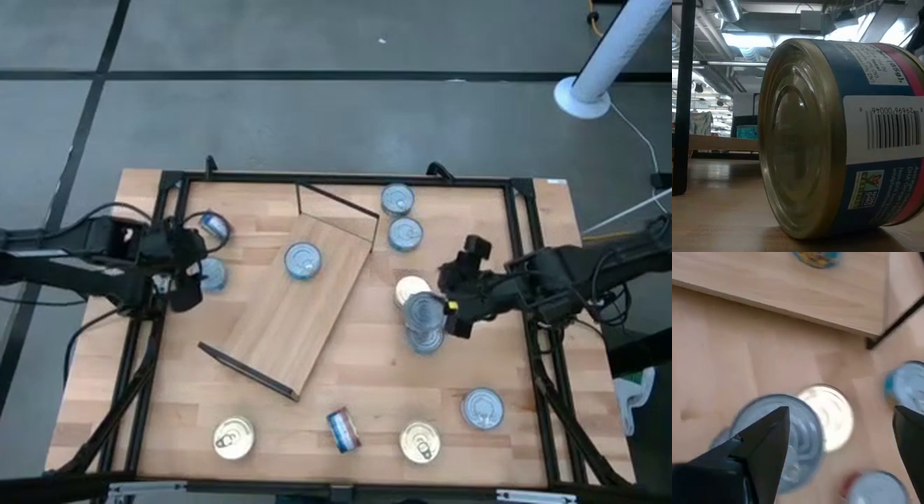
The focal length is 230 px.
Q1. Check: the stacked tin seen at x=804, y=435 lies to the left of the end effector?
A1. Yes.

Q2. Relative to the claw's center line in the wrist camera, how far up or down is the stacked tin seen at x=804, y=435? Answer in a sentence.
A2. In the gripper frame, the stacked tin seen at x=804, y=435's up/down displacement from the approach line is 6.7 centimeters down.

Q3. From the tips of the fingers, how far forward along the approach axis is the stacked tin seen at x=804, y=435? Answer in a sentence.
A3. The fingertips would draw even with the stacked tin seen at x=804, y=435 after a forward move of 8.1 centimeters.

